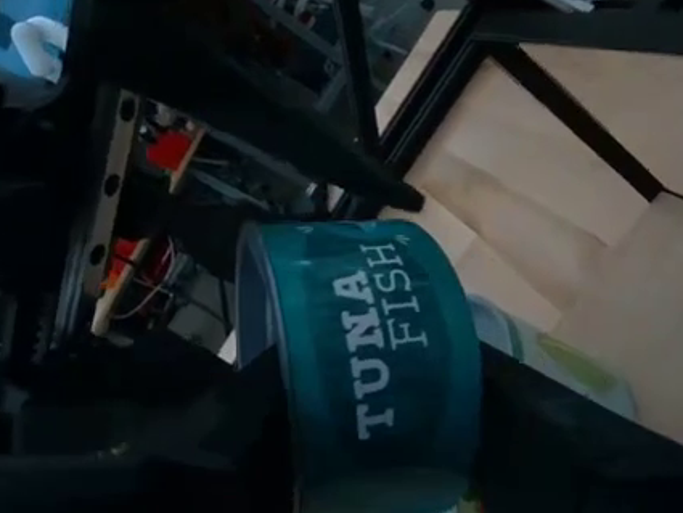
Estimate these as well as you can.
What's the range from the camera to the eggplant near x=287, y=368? This image doesn't seem to have an eggplant in it.
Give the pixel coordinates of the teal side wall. x=380, y=364
